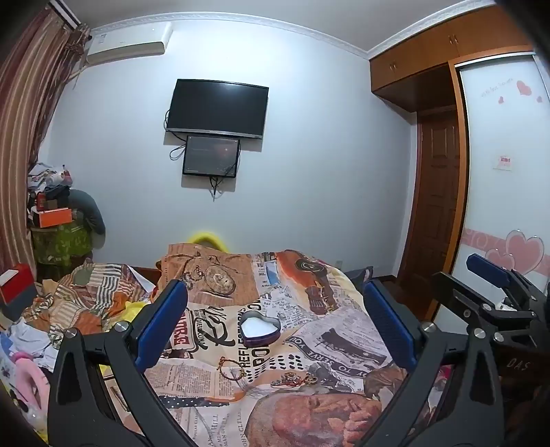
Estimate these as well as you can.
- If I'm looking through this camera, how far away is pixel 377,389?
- The range from the camera to pixel 377,389 is 0.24 meters.
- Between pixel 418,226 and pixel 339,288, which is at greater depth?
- Looking at pixel 418,226 and pixel 339,288, the one further back is pixel 418,226.
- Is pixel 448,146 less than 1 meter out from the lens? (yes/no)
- no
